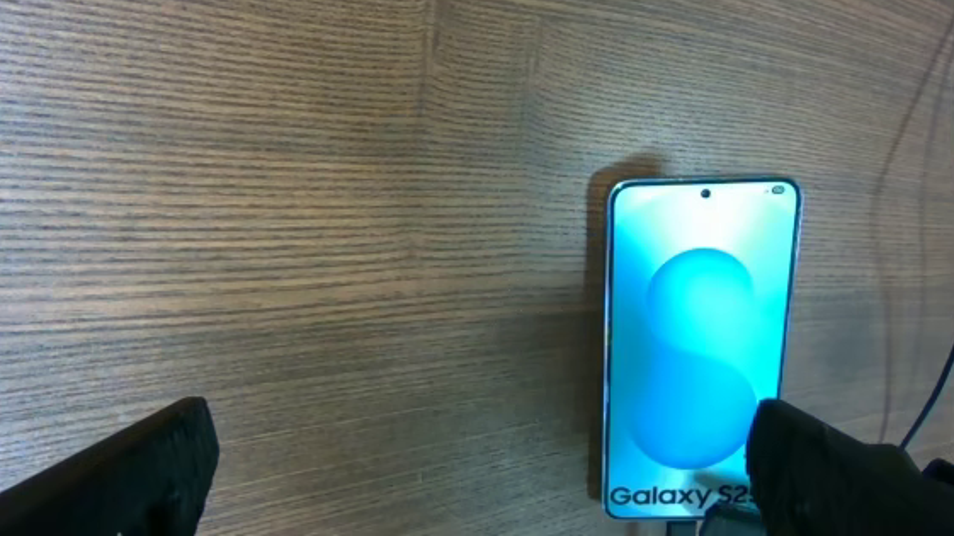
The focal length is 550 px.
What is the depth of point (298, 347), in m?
0.165
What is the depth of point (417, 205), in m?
0.173
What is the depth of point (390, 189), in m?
0.168
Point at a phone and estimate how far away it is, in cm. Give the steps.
Position in the image: (701, 244)
Edges: (606, 346), (783, 350)
Apparent size = sqrt((783 - 606)**2 + (350 - 346)**2) = 177 px
Actual size ~ 6.2 cm
Distance from the camera = focal length * actual size / apparent size = 550 * 6.2 / 177 = 19.3 cm
